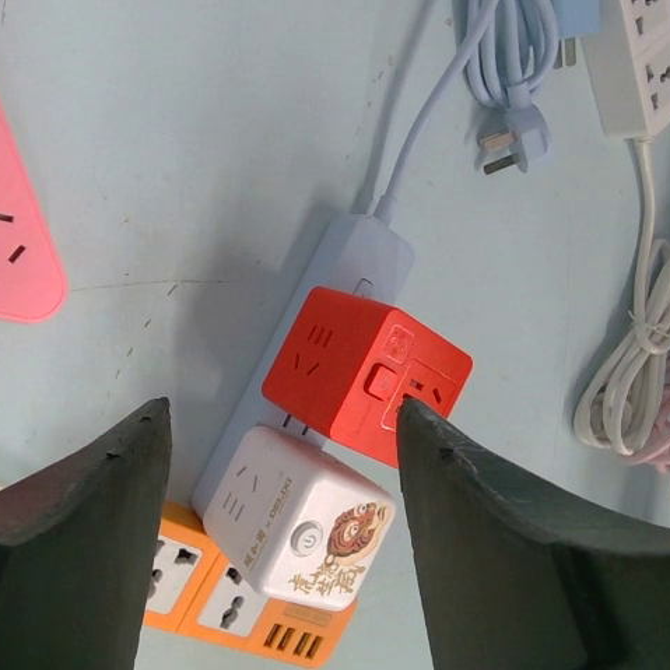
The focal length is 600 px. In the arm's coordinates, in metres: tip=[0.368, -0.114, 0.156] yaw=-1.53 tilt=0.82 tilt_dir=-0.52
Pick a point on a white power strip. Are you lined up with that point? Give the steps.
White power strip: at (361, 263)
Spot straight below the gripper: (126, 322)
Error right in the image ≈ 0.111 m
Error up in the image ≈ 0.024 m
Image right, in the arm's axes = (cos(yaw), sin(yaw)) = (cos(-1.53), sin(-1.53)) = (0.041, -0.999)
Image up, in the arm's axes = (-sin(yaw), cos(yaw)) = (0.999, 0.041)
Move = error right × image right + error up × image up = 0.111 × (0.041, -0.999) + 0.024 × (0.999, 0.041) = (0.029, -0.110) m
Target = tip + move = (0.368, -0.114) + (0.029, -0.110) = (0.397, -0.224) m
Distance to move = √(0.029² + (-0.110)²) = 0.114 m
Lined up (within 0.02 m)? 0.114 ≥ 0.02, so no
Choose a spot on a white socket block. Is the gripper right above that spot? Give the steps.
White socket block: at (295, 516)
Spot straight below the gripper: (126, 322)
Error right in the image ≈ 0.041 m
Error up in the image ≈ -0.069 m
Image right, in the arm's axes = (cos(yaw), sin(yaw)) = (cos(-1.53), sin(-1.53)) = (0.041, -0.999)
Image up, in the arm's axes = (-sin(yaw), cos(yaw)) = (0.999, 0.041)
Move = error right × image right + error up × image up = 0.041 × (0.041, -0.999) + (-0.069) × (0.999, 0.041) = (-0.067, -0.044) m
Target = tip + move = (0.368, -0.114) + (-0.067, -0.044) = (0.301, -0.158) m
Distance to move = √((-0.067)² + (-0.044)²) = 0.080 m
Lined up (within 0.02 m)? 0.080 ≥ 0.02, so no
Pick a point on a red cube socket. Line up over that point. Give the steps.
Red cube socket: at (365, 358)
Spot straight below the gripper: (126, 322)
Error right in the image ≈ 0.071 m
Error up in the image ≈ -0.007 m
Image right, in the arm's axes = (cos(yaw), sin(yaw)) = (cos(-1.53), sin(-1.53)) = (0.041, -0.999)
Image up, in the arm's axes = (-sin(yaw), cos(yaw)) = (0.999, 0.041)
Move = error right × image right + error up × image up = 0.071 × (0.041, -0.999) + (-0.007) × (0.999, 0.041) = (-0.004, -0.071) m
Target = tip + move = (0.368, -0.114) + (-0.004, -0.071) = (0.364, -0.185) m
Distance to move = √((-0.004)² + (-0.071)²) = 0.071 m
Lined up already (within 0.02 m)? 0.071 ≥ 0.02, so no
